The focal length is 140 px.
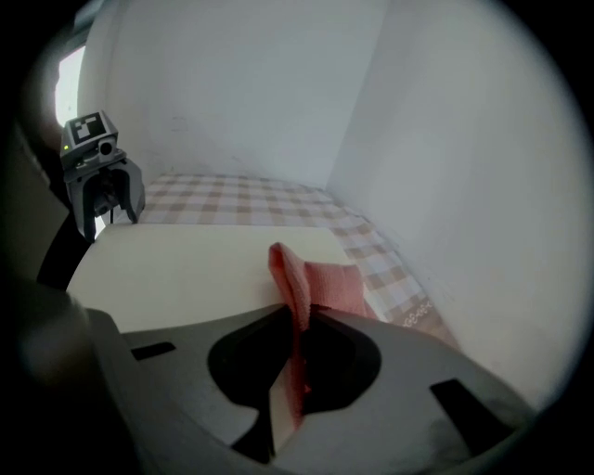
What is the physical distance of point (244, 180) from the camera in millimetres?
435

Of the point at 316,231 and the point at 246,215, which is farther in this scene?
the point at 246,215

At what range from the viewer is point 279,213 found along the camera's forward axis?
0.328 meters

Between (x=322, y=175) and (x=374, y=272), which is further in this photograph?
(x=322, y=175)

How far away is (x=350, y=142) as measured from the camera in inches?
18.73

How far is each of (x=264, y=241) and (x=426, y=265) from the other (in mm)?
363

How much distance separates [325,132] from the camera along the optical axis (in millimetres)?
474

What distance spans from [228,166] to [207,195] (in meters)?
0.203

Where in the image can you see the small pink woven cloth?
(320, 278)

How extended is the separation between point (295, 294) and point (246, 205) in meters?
0.279

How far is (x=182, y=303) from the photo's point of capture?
3.49 inches

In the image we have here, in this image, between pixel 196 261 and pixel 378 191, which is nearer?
pixel 196 261

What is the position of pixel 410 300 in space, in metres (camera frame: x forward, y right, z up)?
(0.217, 0.221, -0.130)

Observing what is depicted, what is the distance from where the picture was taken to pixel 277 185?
468 mm

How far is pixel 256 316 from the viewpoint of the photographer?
76 millimetres

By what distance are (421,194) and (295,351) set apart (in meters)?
0.397

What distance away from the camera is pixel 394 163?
0.326 meters

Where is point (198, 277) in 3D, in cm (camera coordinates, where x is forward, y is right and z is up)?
(10.9, -9.2, -4.0)
